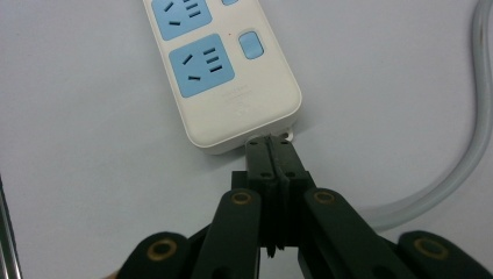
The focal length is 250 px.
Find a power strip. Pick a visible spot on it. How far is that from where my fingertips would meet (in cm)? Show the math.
Where the fingertips would meet: at (268, 156), depth ≈ 11.4 cm
Power strip: at (236, 93), depth ≈ 14.7 cm
Ahead = object depth − fingertip depth = 14.7 − 11.4 = 3.3 cm
Right of the fingertips ≈ -1.5 cm
Down from the fingertips ≈ -3.4 cm
Total distance = √(ahead² + right² + down²) = √(3.3² + (-1.5)² + (-3.4)²) = 5.0 cm
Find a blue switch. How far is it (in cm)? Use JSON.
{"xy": [250, 43], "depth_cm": 15.4}
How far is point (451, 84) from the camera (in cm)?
16.5
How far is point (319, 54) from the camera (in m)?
0.179
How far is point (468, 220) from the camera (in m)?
0.148
